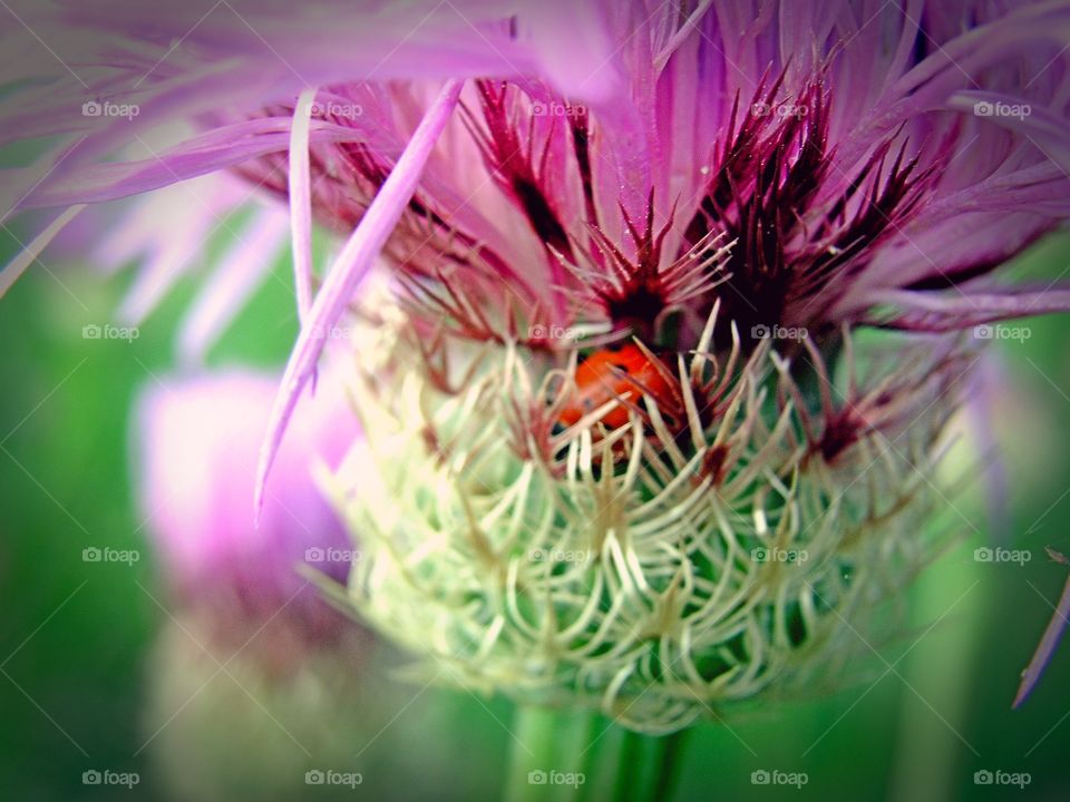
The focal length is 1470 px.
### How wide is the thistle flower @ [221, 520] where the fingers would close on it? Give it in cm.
Around 1.9 cm, I'd say.

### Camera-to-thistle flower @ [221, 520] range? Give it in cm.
Around 9.1 cm.

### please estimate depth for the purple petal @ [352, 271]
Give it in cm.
About 7.6 cm from the camera.

